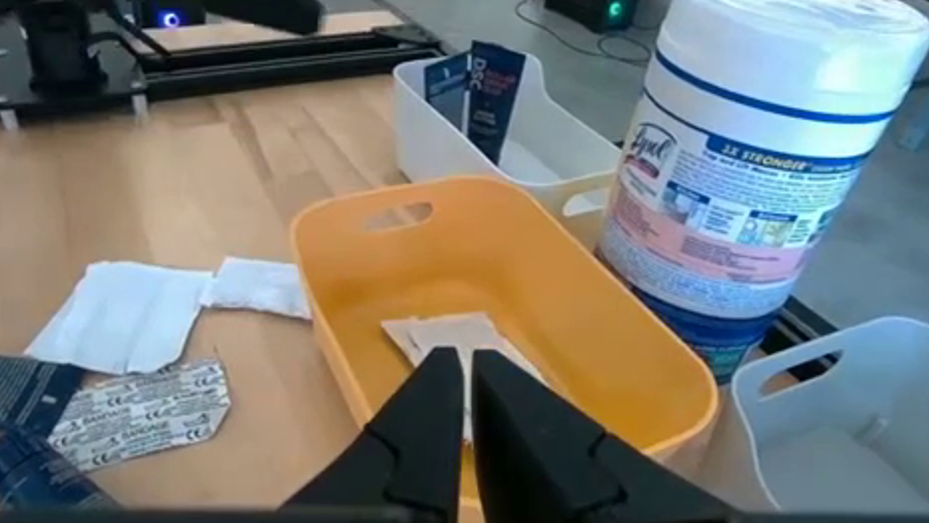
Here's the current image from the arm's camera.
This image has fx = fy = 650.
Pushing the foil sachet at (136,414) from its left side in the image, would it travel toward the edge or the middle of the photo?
the middle

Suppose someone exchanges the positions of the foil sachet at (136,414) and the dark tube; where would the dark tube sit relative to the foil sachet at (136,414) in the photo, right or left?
left

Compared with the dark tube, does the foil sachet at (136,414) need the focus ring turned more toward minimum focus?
yes

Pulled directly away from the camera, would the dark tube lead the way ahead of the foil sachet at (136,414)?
yes

